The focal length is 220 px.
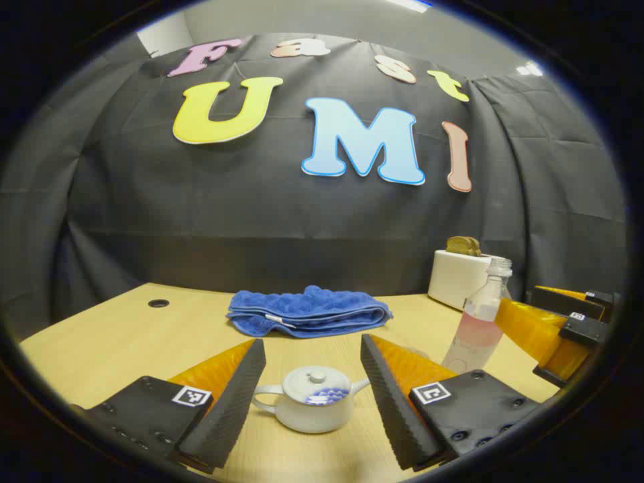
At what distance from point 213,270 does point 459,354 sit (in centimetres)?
60.3

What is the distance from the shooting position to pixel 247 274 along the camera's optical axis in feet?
1.855

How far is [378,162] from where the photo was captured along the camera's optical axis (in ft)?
1.928

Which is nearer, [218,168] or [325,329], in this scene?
[325,329]

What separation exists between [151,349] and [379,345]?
35.4 cm

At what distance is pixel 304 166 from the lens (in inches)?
22.25

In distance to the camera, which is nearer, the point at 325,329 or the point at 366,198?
the point at 325,329

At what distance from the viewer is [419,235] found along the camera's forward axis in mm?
615

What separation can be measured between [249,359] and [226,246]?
502mm

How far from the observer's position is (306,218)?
57.4 cm

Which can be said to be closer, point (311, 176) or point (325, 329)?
point (325, 329)

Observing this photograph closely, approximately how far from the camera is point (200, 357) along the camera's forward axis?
0.251 m

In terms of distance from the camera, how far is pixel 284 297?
18.78 inches

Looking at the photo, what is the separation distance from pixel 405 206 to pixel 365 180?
14.9cm

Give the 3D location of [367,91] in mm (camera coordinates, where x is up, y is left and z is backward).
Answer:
(604, -172, -572)

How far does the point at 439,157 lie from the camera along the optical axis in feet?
1.985

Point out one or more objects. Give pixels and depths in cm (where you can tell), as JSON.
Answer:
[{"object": "bottle", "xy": [480, 321], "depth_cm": 16.1}, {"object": "small white teapot", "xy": [312, 408], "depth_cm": 12.0}, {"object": "wooden table", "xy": [115, 349]}, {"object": "folded blue towel", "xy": [307, 312], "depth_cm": 42.5}]

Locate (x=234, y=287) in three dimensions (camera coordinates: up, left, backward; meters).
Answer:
(-0.149, 0.250, -0.566)
